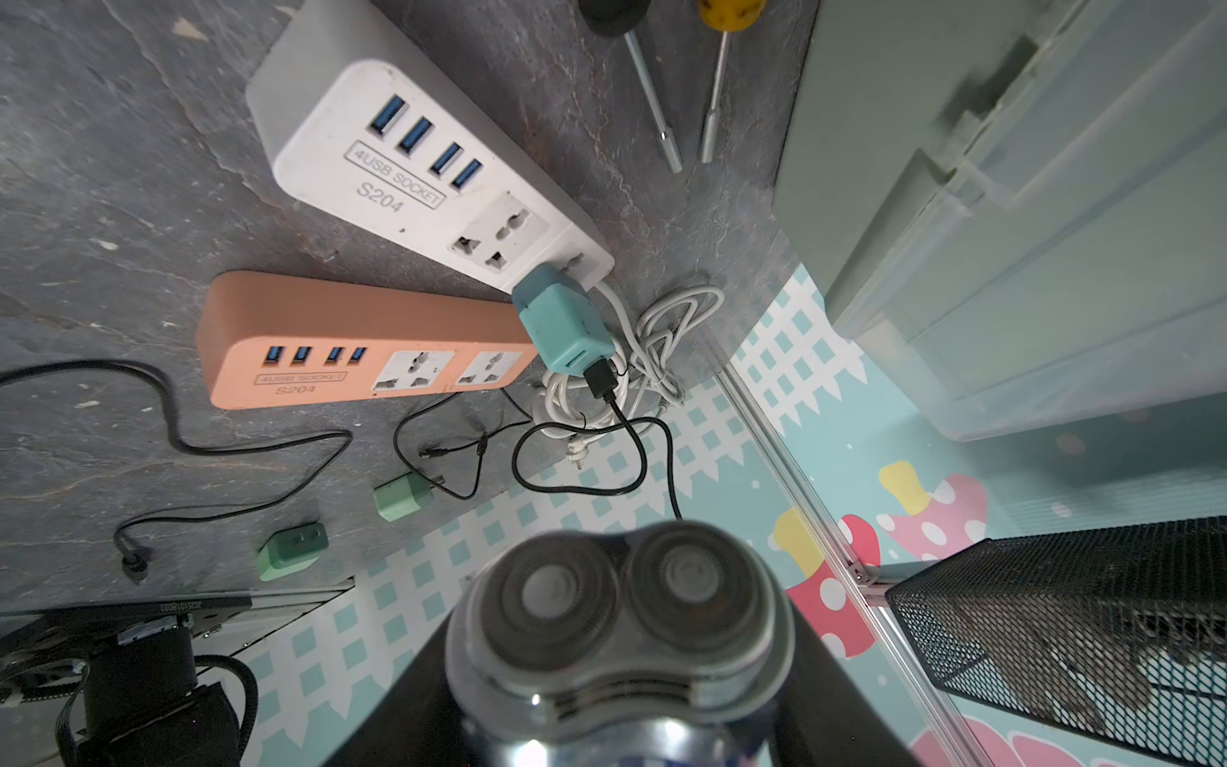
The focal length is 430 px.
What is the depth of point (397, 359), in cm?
21.4
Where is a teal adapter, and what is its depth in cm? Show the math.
Location: (560, 317)
Edge pixels: (534, 268), (587, 368)
Apparent span = √((587 − 534)² + (368 − 268)²) = 113 px
Actual span ≈ 5.3 cm
Depth = focal length × actual span ÷ apparent span = 430 × 5.3 ÷ 113 = 20.2 cm
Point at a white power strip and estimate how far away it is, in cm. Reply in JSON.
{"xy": [385, 150], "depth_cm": 12.8}
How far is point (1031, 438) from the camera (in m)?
0.423
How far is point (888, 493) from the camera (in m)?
0.625
